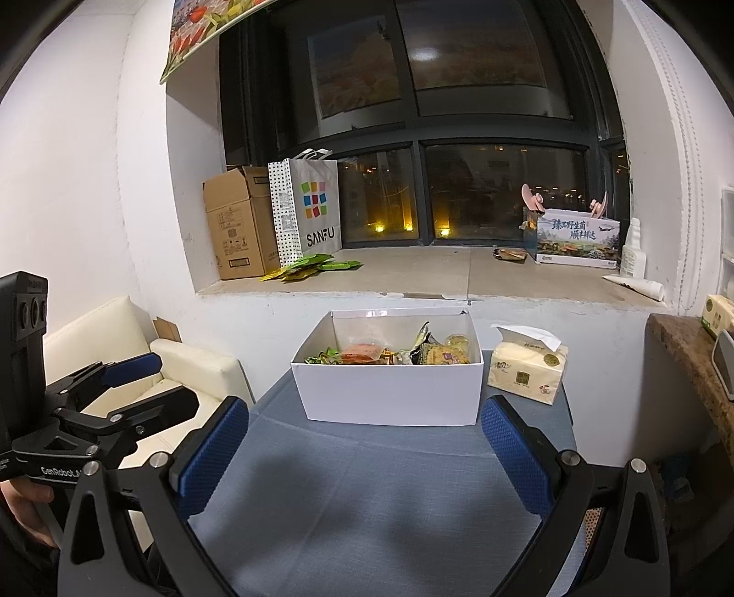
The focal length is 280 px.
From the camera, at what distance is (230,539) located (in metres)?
0.248

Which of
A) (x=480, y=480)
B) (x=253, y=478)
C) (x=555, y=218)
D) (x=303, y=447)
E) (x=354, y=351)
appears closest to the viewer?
(x=480, y=480)

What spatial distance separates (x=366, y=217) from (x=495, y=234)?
0.537 meters

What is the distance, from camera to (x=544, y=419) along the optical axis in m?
0.368

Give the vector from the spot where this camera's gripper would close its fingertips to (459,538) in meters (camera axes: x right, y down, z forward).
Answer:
(0.111, 0.216, 0.105)

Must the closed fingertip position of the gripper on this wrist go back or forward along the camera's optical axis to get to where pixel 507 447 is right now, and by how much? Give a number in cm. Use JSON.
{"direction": "back", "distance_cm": 4.3}

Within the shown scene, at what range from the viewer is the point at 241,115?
1026 mm

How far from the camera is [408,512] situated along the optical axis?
0.927 feet

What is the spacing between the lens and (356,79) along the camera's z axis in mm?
1016

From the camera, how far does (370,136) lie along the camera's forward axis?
0.951 m

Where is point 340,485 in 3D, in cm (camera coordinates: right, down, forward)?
(-2.9, 22.6, 33.3)

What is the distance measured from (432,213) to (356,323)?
67.5cm

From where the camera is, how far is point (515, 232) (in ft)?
3.039

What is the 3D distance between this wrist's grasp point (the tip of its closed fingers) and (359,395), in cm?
29.3

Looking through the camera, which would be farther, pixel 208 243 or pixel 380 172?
pixel 380 172

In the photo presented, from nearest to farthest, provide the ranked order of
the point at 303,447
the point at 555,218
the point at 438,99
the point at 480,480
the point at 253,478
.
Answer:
the point at 480,480 < the point at 253,478 < the point at 303,447 < the point at 555,218 < the point at 438,99

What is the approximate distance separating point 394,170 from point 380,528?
1.126 meters

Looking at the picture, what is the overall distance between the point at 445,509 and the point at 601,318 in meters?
0.504

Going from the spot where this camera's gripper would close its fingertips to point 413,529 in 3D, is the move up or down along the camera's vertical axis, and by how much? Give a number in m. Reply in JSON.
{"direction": "down", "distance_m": 0.211}

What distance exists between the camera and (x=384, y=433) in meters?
0.415

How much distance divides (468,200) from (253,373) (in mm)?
1024

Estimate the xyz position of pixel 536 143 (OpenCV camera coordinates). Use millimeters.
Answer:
(639, -635, 734)

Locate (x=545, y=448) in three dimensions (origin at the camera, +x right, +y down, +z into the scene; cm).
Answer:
(6.1, 4.3, 7.1)

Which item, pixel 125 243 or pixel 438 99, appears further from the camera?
pixel 125 243

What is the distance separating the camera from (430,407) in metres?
0.396

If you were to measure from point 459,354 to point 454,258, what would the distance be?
496 millimetres

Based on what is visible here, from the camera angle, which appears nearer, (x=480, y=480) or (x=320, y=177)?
(x=480, y=480)
